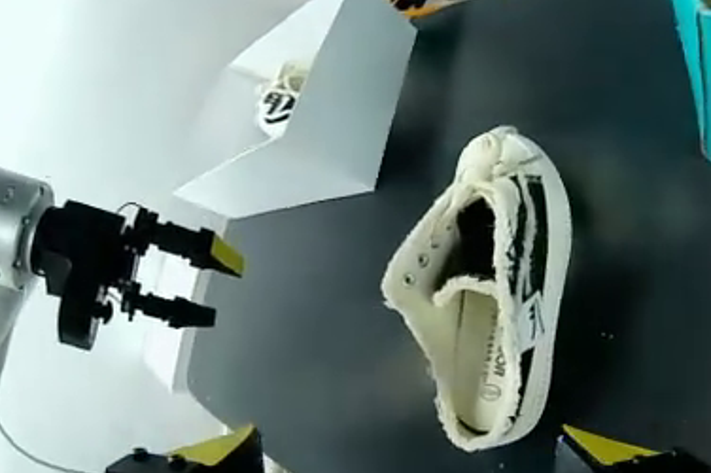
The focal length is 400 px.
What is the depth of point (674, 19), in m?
0.269
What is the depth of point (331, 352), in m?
0.440
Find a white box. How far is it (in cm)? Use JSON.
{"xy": [303, 101], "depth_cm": 37.2}
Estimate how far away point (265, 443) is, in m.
0.478
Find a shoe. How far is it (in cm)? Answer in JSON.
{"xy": [488, 290], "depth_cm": 24.9}
